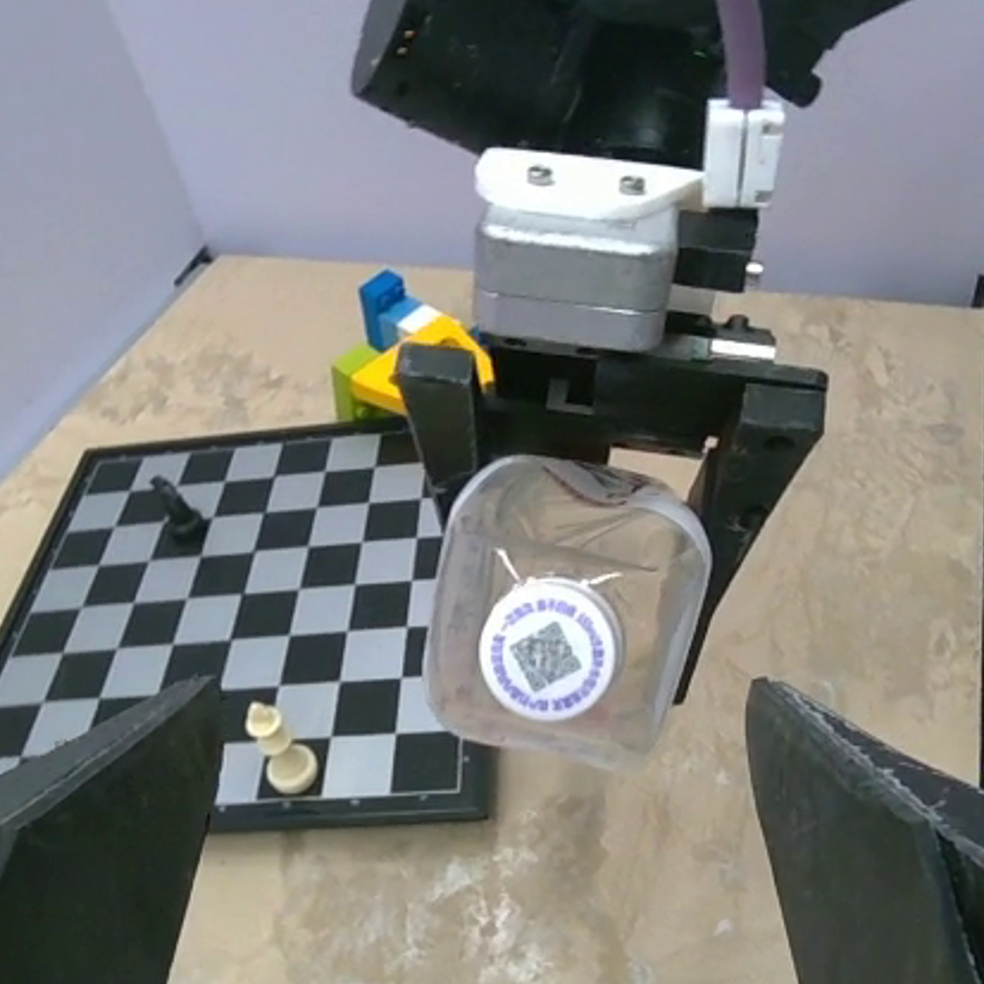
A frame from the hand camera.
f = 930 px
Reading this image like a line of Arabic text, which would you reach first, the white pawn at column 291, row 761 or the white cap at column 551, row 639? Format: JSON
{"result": "the white cap"}
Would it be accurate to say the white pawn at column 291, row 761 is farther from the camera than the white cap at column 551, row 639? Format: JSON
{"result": "yes"}
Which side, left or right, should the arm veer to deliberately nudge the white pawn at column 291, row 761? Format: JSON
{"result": "left"}
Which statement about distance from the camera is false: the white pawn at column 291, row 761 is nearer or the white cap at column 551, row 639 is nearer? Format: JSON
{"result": "the white pawn is nearer"}
